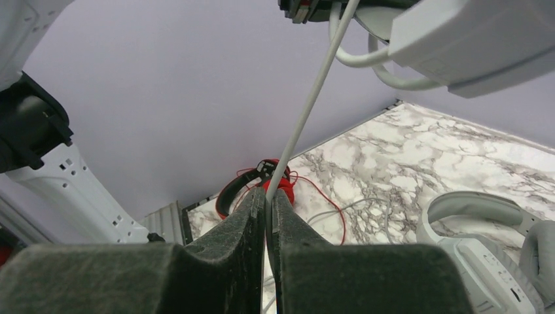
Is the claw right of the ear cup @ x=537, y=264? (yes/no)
no

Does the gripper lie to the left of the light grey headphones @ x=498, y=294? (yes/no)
yes

